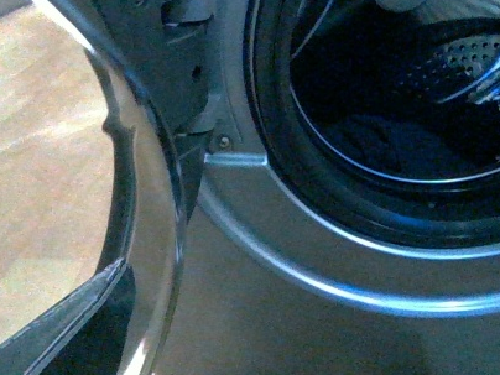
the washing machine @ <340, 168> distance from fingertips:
382 mm
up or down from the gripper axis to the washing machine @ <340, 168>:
down
